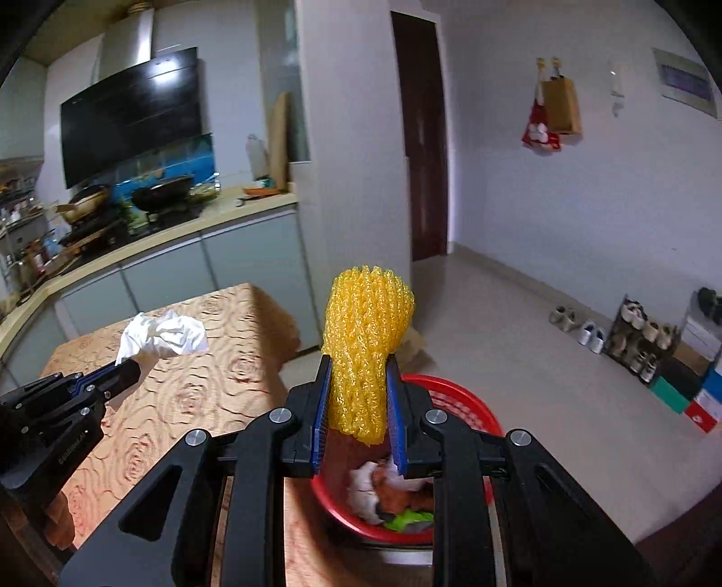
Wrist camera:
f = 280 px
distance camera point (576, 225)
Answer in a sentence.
It's roughly 48.2 in from the lens.
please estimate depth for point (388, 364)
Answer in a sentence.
The depth is 4.3 in.
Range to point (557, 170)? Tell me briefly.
About 47.2 in from the camera.
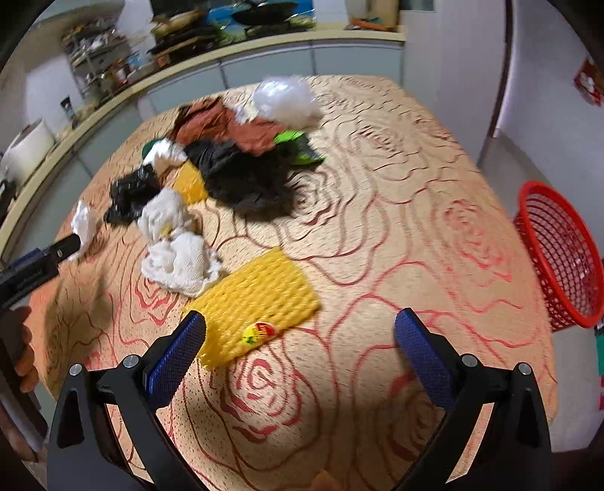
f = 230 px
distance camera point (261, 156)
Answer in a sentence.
It's roughly 5.8 in from the lens.
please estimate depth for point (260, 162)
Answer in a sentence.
The depth is 6.0 in.
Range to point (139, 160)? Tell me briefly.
About 12.1 in from the camera.
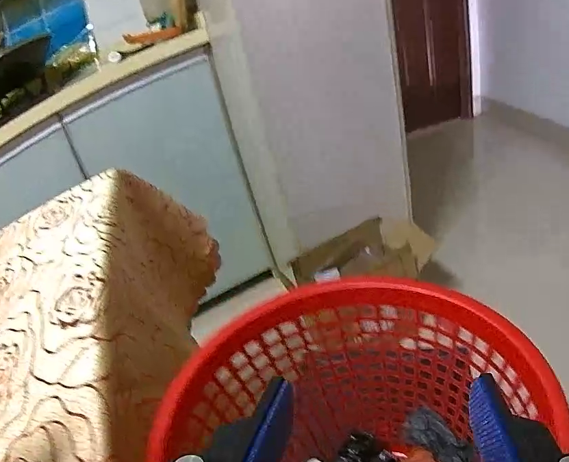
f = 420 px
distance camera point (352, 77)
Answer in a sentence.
It's roughly 32.2 in from the lens.
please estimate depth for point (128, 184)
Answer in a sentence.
The depth is 21.4 in.
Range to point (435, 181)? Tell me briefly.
About 62.2 in from the camera.
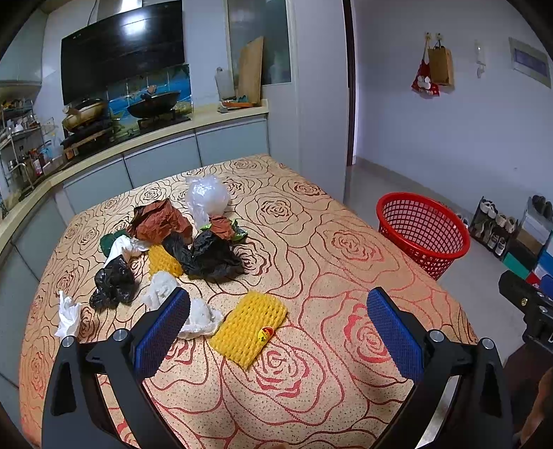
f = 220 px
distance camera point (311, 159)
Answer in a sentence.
It's roughly 39.2 in from the lens.
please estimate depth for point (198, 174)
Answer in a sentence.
The depth is 21.9 in.
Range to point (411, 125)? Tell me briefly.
About 62.1 in from the camera.
